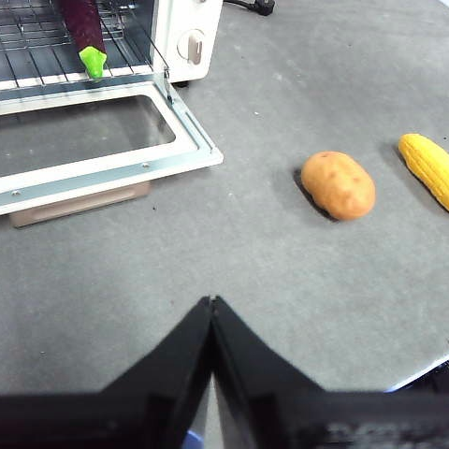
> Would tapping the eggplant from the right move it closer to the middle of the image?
No
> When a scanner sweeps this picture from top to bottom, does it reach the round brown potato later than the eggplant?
Yes
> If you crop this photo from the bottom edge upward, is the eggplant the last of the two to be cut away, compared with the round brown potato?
Yes
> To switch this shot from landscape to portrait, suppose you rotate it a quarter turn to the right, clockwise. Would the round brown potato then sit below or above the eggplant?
Below
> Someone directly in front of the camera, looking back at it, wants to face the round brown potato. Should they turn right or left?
Left
